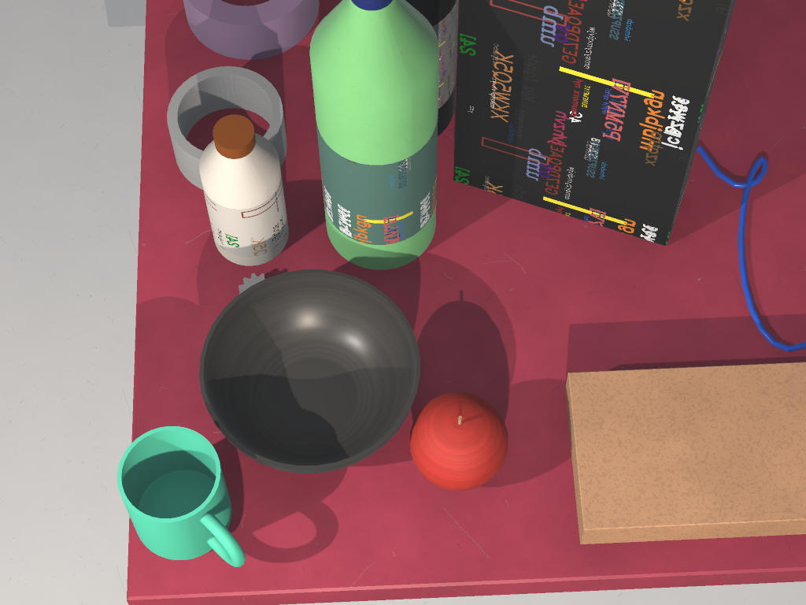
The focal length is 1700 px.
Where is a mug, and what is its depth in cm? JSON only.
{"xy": [175, 489], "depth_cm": 125.6}
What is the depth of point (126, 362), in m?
2.234
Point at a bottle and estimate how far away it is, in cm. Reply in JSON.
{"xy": [244, 193], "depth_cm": 125.4}
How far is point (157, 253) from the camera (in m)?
1.353
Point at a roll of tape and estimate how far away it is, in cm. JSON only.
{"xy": [219, 96], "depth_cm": 139.8}
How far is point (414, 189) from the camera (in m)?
1.253
